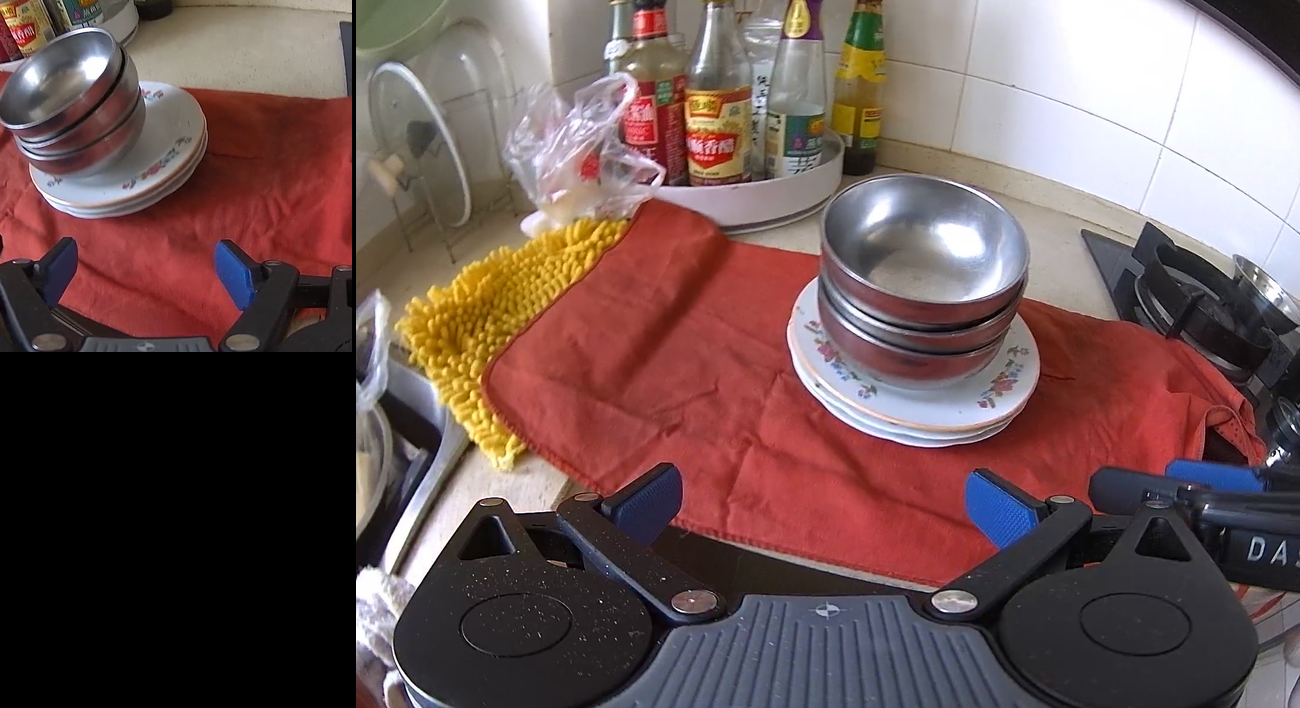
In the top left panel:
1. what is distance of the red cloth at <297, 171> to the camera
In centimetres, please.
27.7 cm
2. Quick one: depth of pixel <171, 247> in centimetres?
24.8 cm
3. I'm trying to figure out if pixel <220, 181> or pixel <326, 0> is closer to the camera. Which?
Pixel <220, 181>
